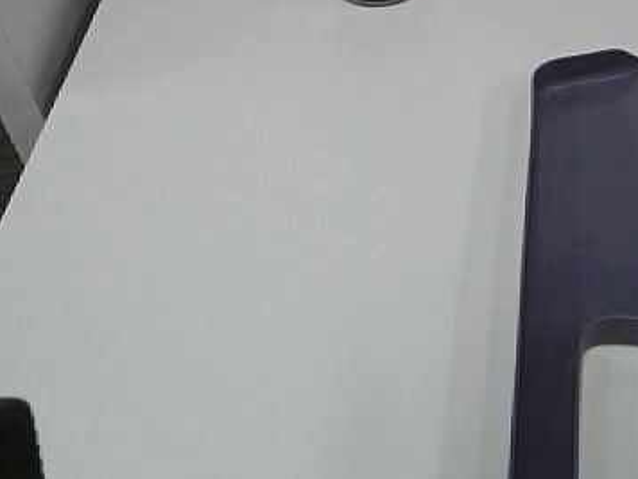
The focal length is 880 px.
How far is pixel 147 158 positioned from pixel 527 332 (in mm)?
249

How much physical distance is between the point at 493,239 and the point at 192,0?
0.984 ft

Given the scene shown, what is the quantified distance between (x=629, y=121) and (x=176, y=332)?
10.92 inches

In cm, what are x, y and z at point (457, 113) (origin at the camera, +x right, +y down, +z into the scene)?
(8.3, -7.5, 52.3)

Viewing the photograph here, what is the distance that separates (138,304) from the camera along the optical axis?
46.1 centimetres

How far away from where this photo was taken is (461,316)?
0.43 metres

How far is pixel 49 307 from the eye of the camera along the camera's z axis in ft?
1.53

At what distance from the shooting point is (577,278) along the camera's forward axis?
43.0 cm

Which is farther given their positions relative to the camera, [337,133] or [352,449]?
[337,133]

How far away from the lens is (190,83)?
572 mm

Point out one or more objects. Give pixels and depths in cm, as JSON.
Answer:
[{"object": "purple dustpan", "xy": [624, 275], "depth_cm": 42.8}]

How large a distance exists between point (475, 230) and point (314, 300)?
3.69 inches

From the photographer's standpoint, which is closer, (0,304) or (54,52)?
(0,304)

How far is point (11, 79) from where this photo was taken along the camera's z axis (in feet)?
1.86

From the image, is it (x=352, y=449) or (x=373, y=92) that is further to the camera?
(x=373, y=92)

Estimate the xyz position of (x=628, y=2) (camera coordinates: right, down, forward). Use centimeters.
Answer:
(20.5, -15.7, 57.2)

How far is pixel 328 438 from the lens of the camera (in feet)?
1.30

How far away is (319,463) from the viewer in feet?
1.28
